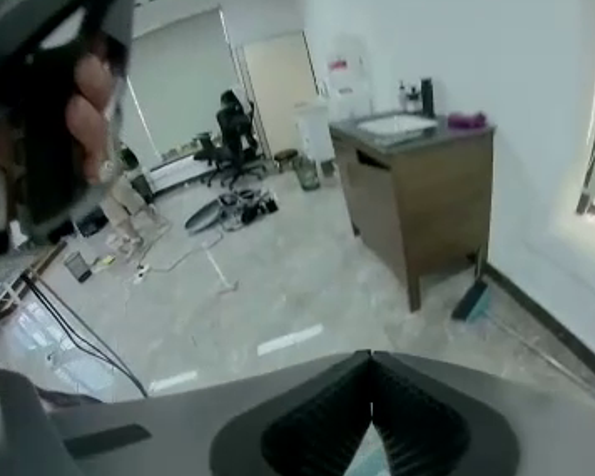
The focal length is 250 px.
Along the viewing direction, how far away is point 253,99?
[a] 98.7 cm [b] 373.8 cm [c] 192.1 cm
b
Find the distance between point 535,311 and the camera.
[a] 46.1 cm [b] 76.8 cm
b
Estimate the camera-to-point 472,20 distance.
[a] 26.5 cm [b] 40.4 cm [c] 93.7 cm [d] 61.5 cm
d
